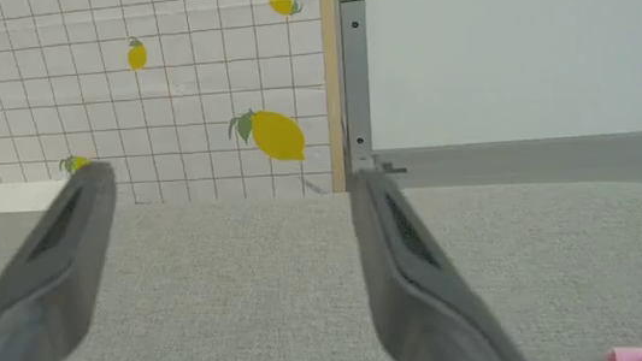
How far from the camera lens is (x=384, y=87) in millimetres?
994

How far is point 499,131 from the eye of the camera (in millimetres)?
1030

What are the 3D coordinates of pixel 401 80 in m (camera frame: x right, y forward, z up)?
(0.128, 0.988, 0.163)

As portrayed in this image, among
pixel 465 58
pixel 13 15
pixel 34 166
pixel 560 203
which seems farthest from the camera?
pixel 465 58

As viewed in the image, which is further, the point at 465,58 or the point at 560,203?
the point at 465,58

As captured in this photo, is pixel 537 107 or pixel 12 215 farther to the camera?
pixel 537 107

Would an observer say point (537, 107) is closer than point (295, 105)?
No

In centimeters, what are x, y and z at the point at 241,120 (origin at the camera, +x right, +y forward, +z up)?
(-11.1, 84.0, 8.4)

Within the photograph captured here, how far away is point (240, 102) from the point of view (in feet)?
2.71

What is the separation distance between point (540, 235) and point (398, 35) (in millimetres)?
625

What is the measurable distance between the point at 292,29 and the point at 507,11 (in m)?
0.36

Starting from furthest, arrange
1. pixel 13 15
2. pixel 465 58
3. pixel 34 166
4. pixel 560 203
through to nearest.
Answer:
pixel 465 58, pixel 34 166, pixel 13 15, pixel 560 203

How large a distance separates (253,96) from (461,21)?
1.159 ft

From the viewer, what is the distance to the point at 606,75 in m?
0.98

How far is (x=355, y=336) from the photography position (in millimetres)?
306

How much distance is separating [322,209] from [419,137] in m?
0.65

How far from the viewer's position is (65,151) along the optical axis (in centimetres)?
86.9

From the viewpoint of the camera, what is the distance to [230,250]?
36.5cm

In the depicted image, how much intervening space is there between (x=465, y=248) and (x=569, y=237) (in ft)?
0.20

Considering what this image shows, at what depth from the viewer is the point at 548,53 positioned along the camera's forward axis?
0.97 meters

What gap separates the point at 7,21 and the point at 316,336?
2.326 ft

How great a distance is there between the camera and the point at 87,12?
767 mm

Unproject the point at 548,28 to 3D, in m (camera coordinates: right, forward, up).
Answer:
(0.338, 0.949, 0.231)
